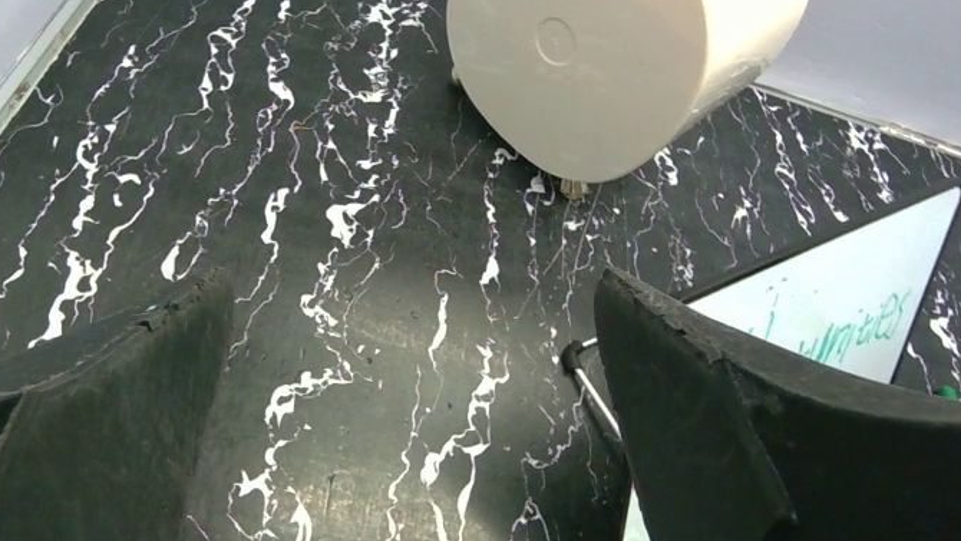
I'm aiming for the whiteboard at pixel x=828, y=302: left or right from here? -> The answer is right.
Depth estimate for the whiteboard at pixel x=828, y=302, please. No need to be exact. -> Roughly 37 centimeters.
